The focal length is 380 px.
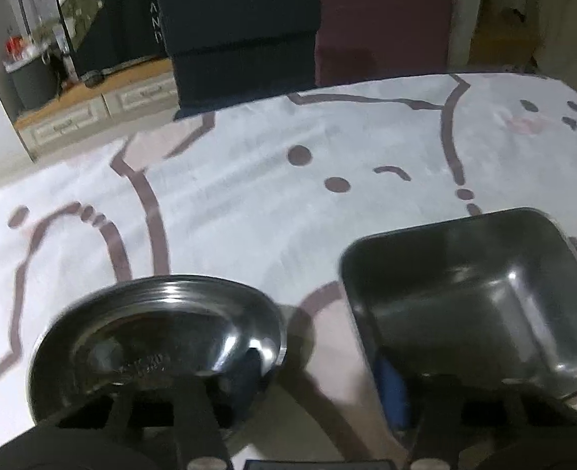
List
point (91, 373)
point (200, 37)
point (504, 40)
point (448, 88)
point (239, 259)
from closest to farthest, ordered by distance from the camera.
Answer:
point (91, 373), point (239, 259), point (448, 88), point (200, 37), point (504, 40)

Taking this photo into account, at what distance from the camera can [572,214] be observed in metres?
0.241

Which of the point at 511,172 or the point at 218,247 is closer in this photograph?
the point at 218,247

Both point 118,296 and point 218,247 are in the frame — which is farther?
point 218,247

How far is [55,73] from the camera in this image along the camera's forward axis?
5.047 ft

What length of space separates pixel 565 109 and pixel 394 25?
1.479 meters

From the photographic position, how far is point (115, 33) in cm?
147.1

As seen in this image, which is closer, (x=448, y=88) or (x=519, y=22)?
(x=448, y=88)

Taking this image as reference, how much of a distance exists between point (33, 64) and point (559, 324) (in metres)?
2.030

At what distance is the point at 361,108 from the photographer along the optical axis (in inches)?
13.09

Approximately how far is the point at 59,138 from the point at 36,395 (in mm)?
1966

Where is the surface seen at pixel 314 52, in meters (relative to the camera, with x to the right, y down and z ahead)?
(0.060, -0.481, 0.914)

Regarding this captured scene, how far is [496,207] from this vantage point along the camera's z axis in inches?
9.80

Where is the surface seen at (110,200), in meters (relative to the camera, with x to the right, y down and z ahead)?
(-0.142, -0.030, 0.277)

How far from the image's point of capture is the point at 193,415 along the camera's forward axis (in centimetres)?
7.5

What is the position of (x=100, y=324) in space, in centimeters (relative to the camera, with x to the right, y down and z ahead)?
(-9.3, 4.1, 16.6)

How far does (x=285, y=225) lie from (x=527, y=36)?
9.157 ft

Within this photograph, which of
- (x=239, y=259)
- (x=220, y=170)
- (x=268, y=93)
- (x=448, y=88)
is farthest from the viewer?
(x=268, y=93)

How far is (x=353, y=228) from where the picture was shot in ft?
0.797

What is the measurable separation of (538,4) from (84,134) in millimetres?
3014

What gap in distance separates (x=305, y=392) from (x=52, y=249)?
214 mm

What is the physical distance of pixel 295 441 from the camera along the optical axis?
0.161 meters

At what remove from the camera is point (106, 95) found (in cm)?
161.9
